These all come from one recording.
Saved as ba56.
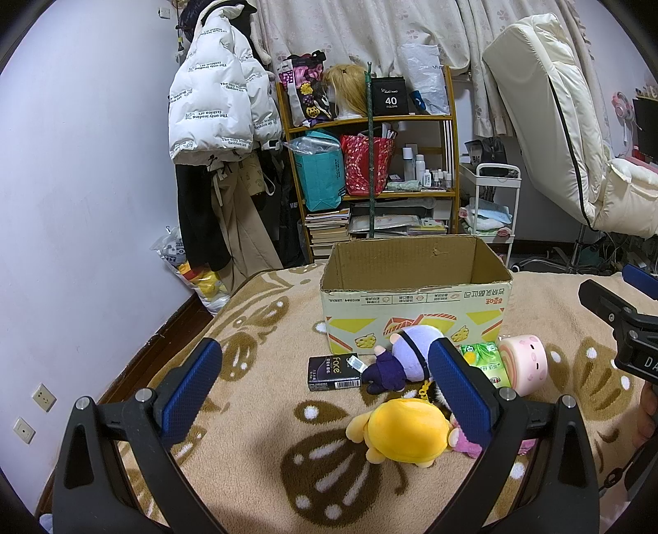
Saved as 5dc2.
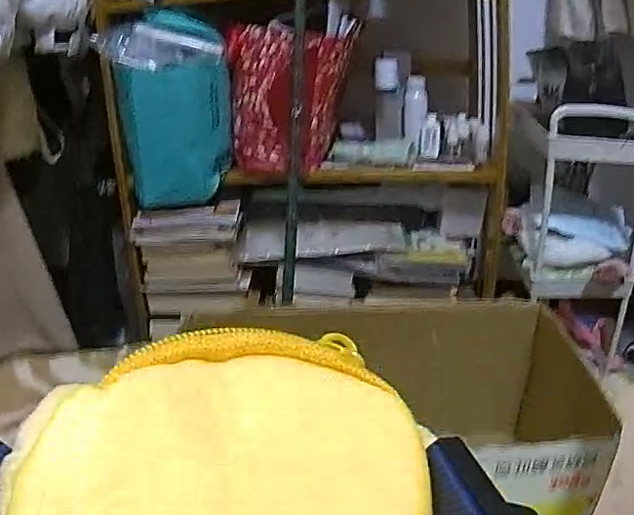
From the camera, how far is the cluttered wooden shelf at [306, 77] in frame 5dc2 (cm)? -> 95.6 cm
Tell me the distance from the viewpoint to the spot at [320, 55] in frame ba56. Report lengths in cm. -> 75.1 cm
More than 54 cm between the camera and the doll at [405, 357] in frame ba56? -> nope
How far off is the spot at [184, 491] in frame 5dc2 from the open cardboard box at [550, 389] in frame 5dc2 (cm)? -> 33.2 cm
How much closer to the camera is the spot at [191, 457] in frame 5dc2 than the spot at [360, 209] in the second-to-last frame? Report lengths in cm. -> 100.4 cm
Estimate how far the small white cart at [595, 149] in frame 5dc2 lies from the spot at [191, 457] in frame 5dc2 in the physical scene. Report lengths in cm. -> 89.0 cm
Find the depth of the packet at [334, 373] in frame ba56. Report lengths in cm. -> 28.7 cm
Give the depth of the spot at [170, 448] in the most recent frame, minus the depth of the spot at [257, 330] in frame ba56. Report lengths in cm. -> -32.3 cm
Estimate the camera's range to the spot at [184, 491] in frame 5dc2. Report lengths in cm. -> 8.7 cm
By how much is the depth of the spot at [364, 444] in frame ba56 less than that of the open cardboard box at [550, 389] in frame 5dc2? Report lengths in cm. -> 14.1 cm
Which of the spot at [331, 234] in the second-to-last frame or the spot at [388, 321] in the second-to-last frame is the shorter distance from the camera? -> the spot at [388, 321] in the second-to-last frame
